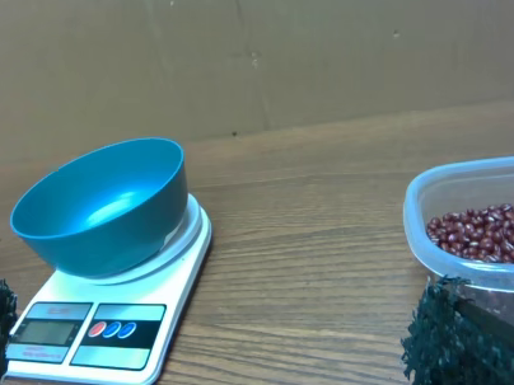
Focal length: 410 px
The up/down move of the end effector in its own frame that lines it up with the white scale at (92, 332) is 199 millimetres down.
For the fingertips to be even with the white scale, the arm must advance 171 millimetres.
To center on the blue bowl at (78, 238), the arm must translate left.
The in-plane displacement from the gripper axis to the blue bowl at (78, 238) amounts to 108 millimetres left and 118 millimetres down.
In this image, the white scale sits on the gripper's left.
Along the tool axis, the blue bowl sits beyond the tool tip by 187 millimetres.
